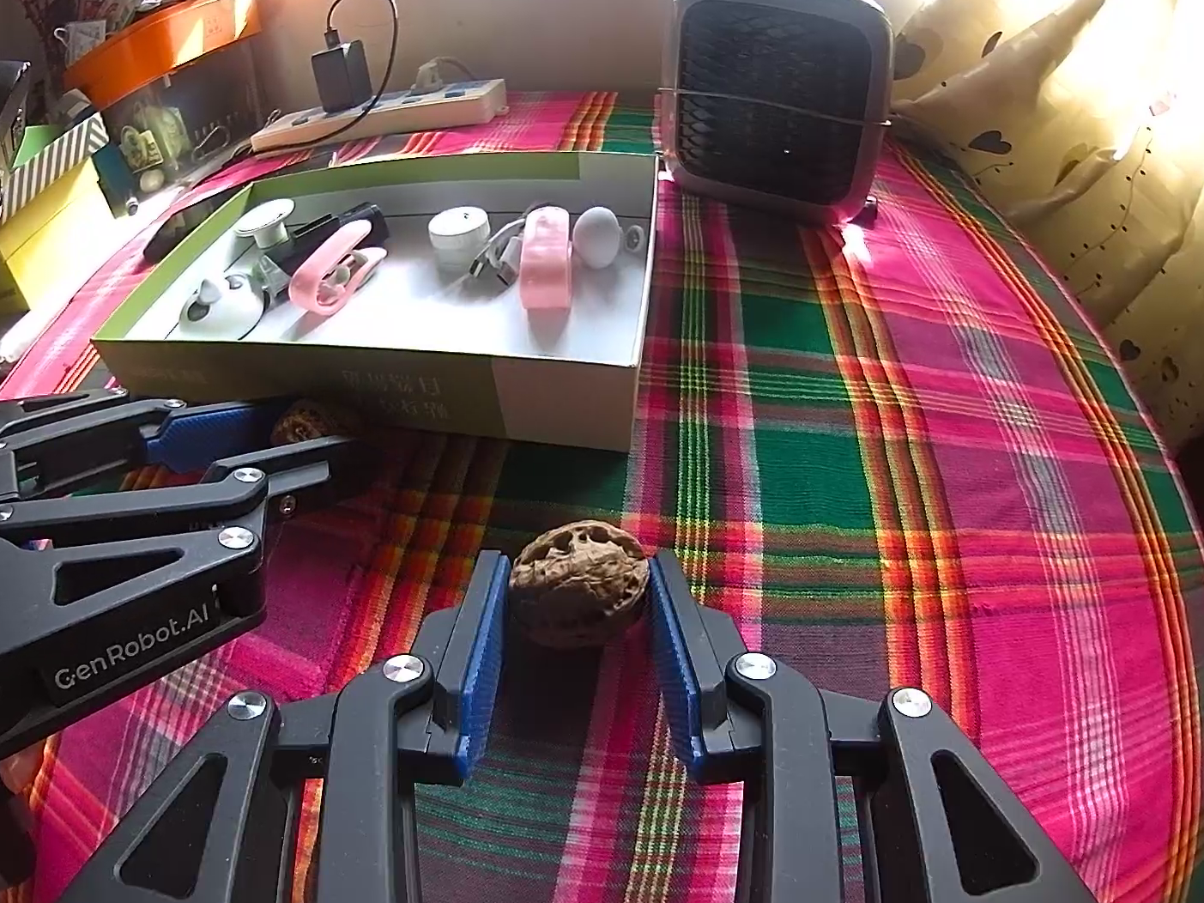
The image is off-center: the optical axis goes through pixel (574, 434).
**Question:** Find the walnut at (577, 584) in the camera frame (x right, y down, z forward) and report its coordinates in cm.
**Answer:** (0.1, 3.0, 10.4)

